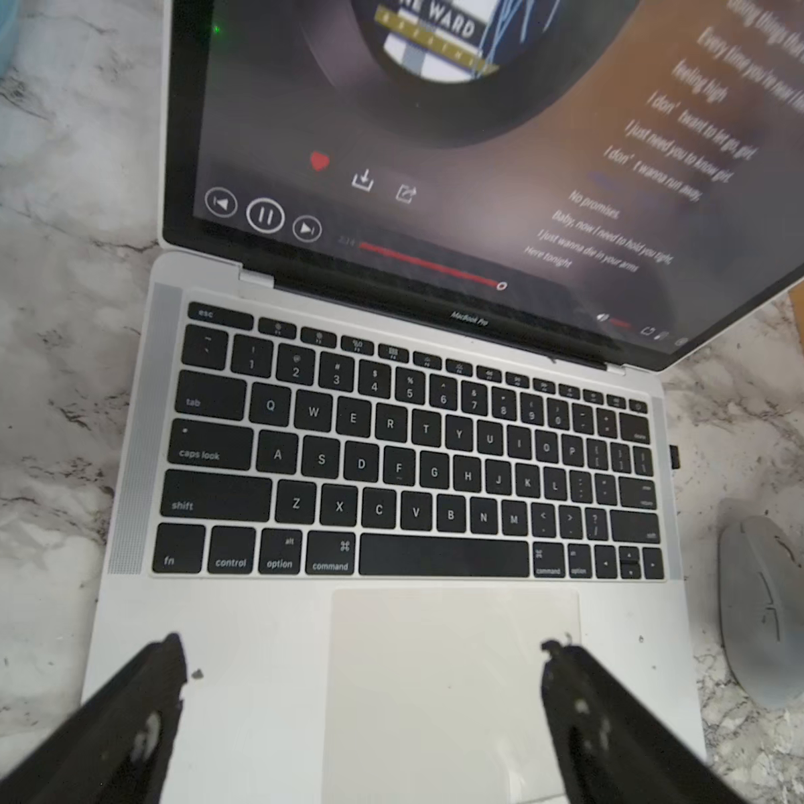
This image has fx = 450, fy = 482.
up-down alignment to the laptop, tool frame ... 76 millimeters up
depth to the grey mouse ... 278 millimeters
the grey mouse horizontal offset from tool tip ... 254 millimeters right
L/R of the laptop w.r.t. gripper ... right
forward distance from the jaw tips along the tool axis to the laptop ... 133 millimeters
